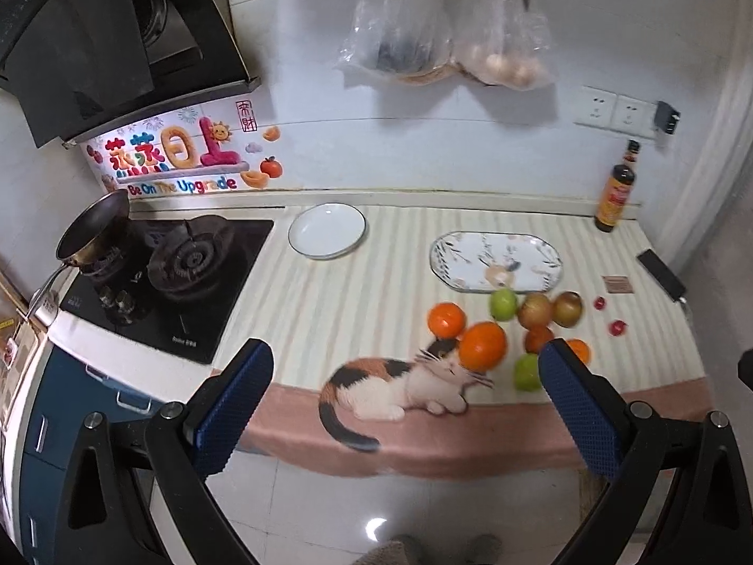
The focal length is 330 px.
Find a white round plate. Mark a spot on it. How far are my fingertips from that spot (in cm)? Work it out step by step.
Where the fingertips would meet: pixel (403, 329), depth ≈ 13.1 cm
White round plate: pixel (326, 231), depth ≈ 73.3 cm
Ahead = object depth - fingertip depth = 73.3 - 13.1 = 60.2 cm
Right of the fingertips ≈ -17.7 cm
Down from the fingertips ≈ -6.7 cm
Distance = sqrt(ahead^2 + right^2 + down^2) = sqrt(60.2^2 + (-17.7)^2 + (-6.7)^2) = 63.1 cm
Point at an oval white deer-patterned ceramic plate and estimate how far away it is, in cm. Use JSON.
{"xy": [473, 261], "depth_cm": 65.4}
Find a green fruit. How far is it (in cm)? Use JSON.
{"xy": [502, 300], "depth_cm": 53.7}
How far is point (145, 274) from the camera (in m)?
0.644
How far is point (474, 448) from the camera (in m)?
0.403
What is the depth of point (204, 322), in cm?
55.9
